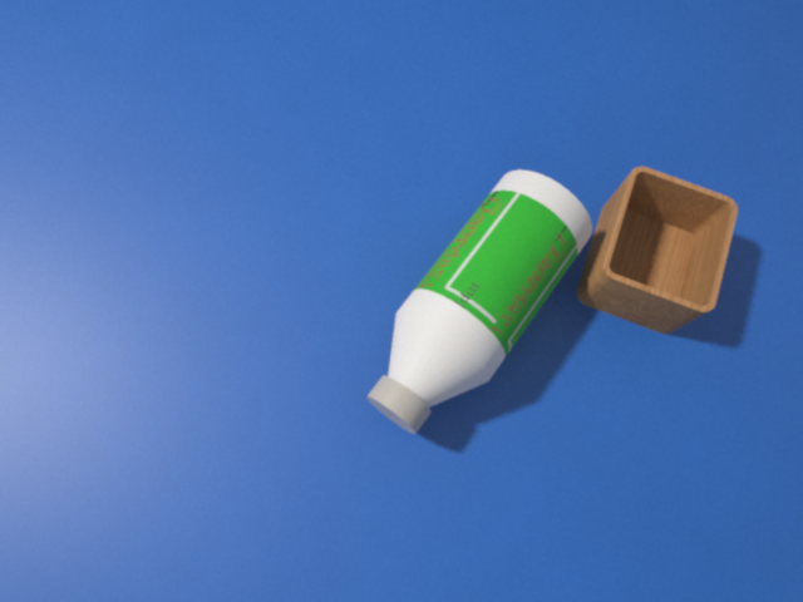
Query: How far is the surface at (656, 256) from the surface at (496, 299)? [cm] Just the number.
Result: 12.9
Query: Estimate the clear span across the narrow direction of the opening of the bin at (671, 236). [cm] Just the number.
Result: 5.4
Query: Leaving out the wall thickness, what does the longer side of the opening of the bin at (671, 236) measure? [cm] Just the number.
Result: 6.3
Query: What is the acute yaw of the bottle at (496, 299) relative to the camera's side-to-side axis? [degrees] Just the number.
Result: 53
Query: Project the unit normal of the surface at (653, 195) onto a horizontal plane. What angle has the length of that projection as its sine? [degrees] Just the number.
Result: 90
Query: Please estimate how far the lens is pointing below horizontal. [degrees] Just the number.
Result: 72
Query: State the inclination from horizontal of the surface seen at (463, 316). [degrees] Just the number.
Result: 2
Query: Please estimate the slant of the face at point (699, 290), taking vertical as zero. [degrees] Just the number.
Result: 0
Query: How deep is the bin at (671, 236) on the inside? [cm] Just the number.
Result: 4.1
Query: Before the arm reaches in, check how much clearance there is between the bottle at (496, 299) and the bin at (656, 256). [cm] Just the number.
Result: 0.8
